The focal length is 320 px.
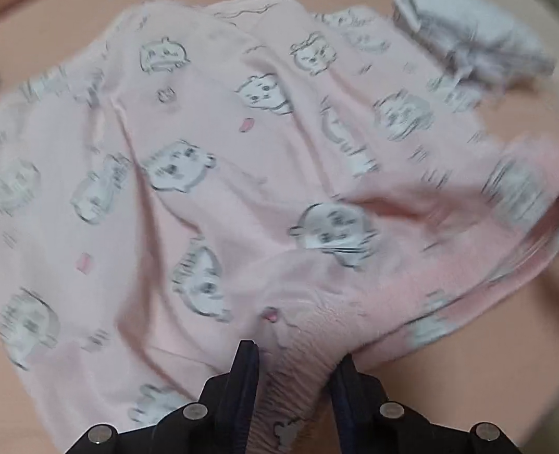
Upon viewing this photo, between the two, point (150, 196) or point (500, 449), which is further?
point (150, 196)

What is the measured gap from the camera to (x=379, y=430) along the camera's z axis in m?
0.066

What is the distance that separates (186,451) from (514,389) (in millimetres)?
173

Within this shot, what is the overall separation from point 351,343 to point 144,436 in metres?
0.080

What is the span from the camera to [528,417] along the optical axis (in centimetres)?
11.9

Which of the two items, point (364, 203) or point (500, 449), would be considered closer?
point (500, 449)

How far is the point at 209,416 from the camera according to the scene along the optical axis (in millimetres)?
70

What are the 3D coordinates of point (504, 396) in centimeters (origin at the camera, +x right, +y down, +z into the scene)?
(12.4, 8.9, 12.6)

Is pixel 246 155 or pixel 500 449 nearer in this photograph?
pixel 500 449

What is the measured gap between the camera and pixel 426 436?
2.28 inches

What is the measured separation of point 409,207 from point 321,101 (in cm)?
7.8

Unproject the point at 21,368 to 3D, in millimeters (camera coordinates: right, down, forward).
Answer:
(-145, 72, 122)

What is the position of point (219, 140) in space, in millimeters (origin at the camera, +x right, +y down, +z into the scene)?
(-32, -46, 163)

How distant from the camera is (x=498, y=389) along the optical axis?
5.05 inches

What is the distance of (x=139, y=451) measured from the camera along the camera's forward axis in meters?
0.060

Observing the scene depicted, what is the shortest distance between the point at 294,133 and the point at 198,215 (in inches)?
2.49

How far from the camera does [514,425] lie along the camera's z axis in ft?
0.385

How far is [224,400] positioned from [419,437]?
53 mm

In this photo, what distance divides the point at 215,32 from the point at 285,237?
0.550ft

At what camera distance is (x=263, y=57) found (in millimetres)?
186

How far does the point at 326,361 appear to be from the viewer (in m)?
0.107
